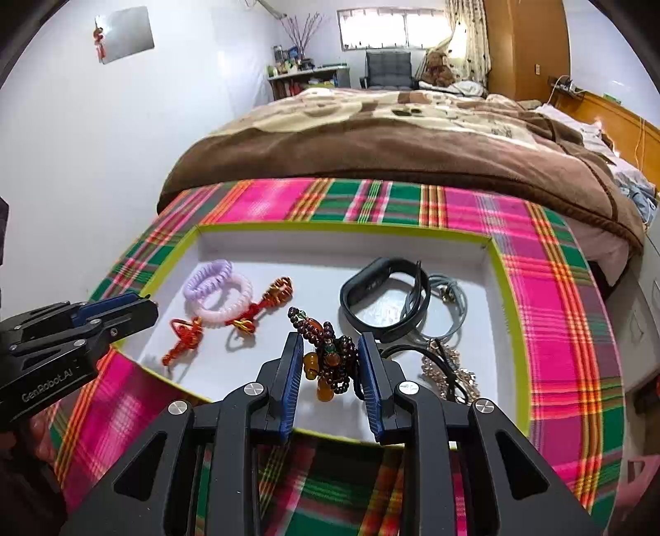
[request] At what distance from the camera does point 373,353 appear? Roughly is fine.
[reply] 10 cm.
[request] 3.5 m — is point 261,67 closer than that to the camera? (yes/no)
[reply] Yes.
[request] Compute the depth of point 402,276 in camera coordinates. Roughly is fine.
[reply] 19 cm.
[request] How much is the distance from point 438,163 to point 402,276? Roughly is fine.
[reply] 46 cm.
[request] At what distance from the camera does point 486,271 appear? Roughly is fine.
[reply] 17 cm.
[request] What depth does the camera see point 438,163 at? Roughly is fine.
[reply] 51 cm.
